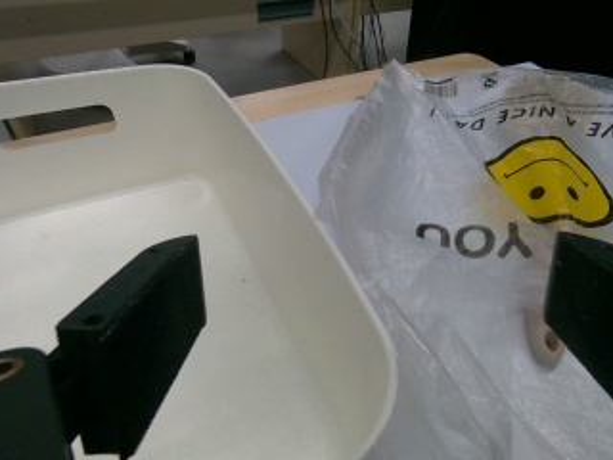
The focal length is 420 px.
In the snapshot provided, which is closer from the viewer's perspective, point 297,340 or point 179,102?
point 297,340

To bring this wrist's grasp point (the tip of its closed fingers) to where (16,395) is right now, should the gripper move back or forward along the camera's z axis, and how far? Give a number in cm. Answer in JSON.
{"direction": "back", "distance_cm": 5.8}

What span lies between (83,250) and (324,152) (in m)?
0.213

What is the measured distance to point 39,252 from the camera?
0.938 feet

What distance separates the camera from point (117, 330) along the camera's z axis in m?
0.067

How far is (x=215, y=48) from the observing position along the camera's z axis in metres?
2.105

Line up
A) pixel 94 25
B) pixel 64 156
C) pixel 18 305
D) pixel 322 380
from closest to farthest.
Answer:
pixel 322 380 < pixel 18 305 < pixel 64 156 < pixel 94 25

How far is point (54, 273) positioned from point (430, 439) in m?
0.245

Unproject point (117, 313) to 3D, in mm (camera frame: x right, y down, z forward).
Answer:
(-30, 13, 68)

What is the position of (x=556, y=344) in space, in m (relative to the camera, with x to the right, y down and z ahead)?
(0.145, 0.066, 0.232)

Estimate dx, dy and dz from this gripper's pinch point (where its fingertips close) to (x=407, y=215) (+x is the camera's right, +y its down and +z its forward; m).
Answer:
(0.063, -0.019, 0.210)

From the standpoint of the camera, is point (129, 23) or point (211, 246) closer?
point (211, 246)

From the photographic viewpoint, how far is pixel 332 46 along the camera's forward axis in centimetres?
160.0

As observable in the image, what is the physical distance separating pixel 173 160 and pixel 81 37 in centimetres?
116.4

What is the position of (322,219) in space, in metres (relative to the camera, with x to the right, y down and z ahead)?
(0.013, -0.008, 0.320)

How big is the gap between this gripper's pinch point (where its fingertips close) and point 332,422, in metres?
0.130

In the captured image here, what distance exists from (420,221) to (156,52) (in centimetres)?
195.0

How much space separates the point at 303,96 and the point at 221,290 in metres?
0.318

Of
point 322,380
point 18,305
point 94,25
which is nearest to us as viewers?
point 322,380

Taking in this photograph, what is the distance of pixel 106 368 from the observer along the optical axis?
0.214 ft

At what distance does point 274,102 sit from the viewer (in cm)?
49.4

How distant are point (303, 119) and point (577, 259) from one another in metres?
0.370

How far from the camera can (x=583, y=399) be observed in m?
0.217

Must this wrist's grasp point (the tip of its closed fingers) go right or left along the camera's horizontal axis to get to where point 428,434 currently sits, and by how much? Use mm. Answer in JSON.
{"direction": "right", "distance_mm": 45}

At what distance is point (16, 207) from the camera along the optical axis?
0.988 feet

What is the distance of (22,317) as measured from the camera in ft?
0.820

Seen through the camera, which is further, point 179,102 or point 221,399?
point 179,102
